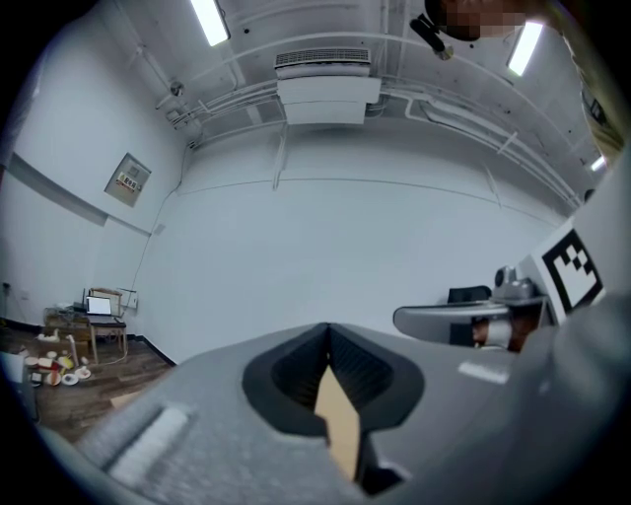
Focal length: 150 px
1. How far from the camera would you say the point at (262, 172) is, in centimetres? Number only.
136.0
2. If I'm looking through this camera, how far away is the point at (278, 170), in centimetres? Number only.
132.2
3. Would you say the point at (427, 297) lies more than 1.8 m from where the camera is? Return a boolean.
false
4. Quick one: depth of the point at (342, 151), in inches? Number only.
52.8
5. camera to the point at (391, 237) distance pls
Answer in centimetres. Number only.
106.7
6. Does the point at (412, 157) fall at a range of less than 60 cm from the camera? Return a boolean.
false
